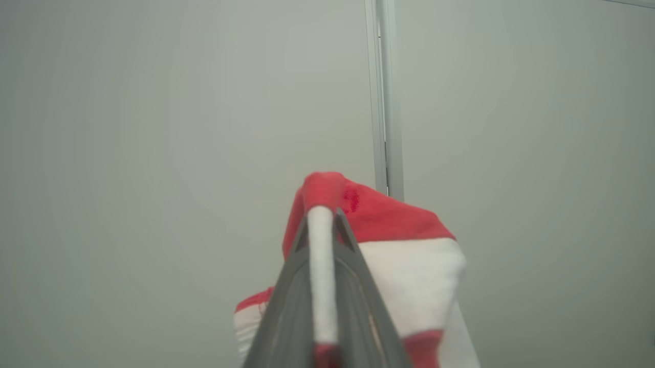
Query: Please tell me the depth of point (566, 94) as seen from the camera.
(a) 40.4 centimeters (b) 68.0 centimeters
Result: b
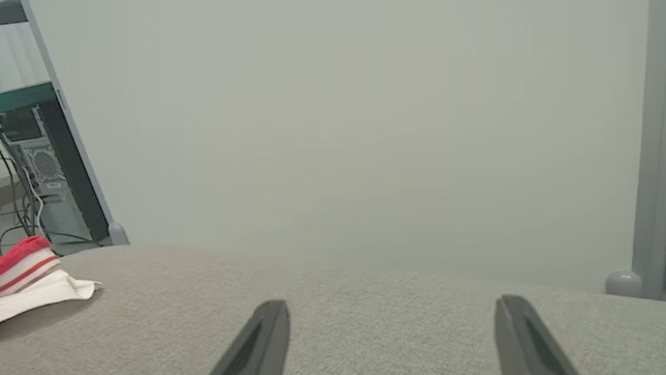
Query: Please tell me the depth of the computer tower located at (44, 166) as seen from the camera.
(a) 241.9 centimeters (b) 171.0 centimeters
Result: b
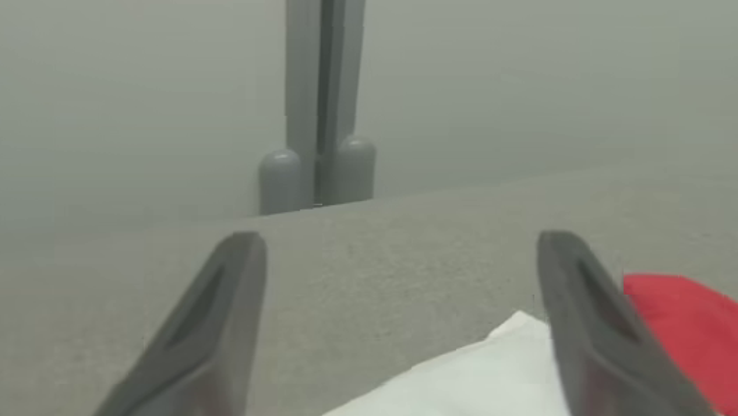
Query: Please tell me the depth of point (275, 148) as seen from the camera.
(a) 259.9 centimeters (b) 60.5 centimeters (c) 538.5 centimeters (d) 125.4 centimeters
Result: b
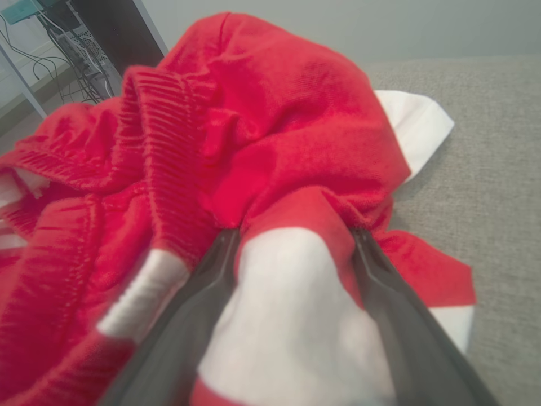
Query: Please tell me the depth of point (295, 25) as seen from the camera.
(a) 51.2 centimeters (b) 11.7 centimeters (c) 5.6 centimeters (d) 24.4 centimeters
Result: a
